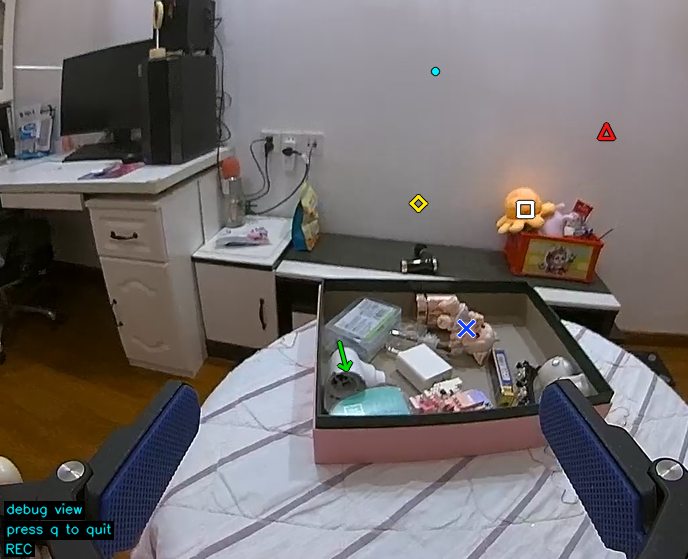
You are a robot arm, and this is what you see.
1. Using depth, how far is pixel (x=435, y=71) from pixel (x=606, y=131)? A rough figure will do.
About 70 centimetres.
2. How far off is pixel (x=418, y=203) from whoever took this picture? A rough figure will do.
About 152 centimetres.
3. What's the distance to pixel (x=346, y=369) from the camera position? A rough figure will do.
About 36 centimetres.
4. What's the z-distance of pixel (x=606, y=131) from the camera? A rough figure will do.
About 126 centimetres.
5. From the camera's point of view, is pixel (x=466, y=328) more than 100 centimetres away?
No.
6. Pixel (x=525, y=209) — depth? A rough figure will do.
About 129 centimetres.
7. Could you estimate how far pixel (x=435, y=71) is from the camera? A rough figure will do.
About 130 centimetres.
